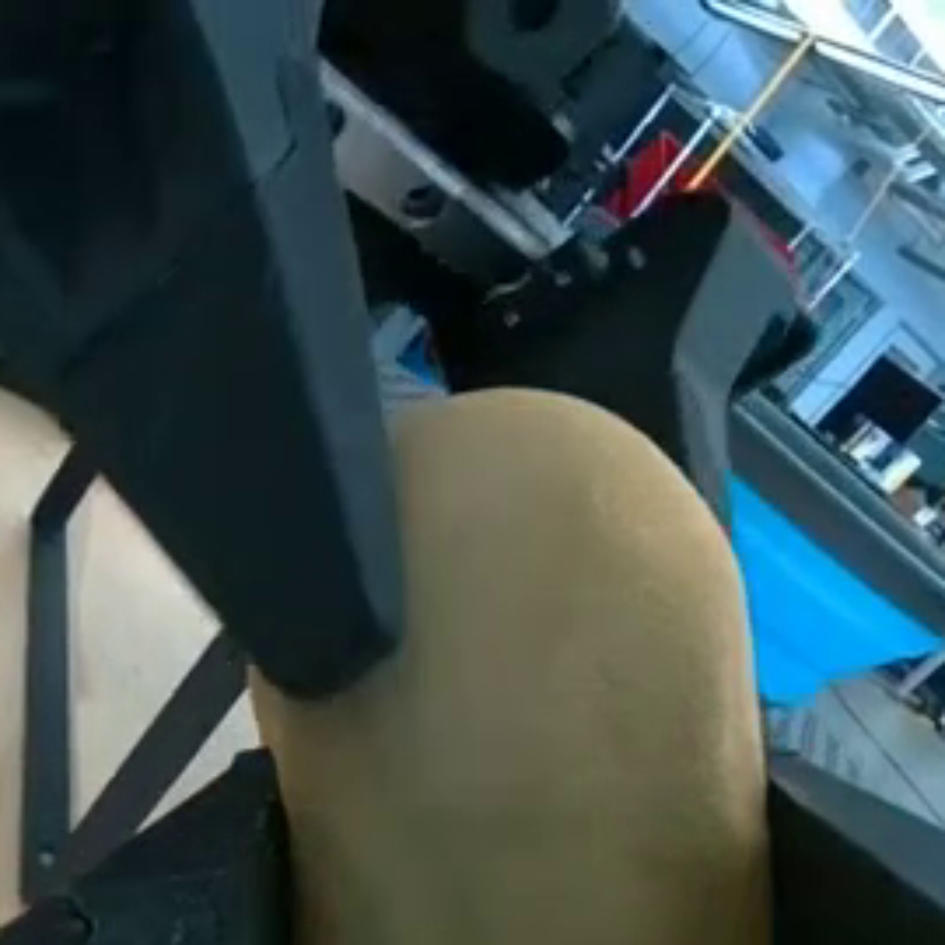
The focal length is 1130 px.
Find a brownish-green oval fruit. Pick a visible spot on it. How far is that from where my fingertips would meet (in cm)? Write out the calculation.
Where the fingertips would meet: at (511, 794), depth ≈ 10.9 cm
Brownish-green oval fruit: at (523, 775), depth ≈ 9.1 cm
Ahead = object depth - fingertip depth = 9.1 - 10.9 = -1.8 cm
Right of the fingertips ≈ -0.1 cm
Down from the fingertips ≈ -0.5 cm
Total distance = √(ahead² + right² + down²) = √((-1.8)² + (-0.1)² + (-0.5)²) = 1.9 cm
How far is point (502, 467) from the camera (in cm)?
9.5
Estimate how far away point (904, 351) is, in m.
4.979
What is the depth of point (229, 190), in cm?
8.5
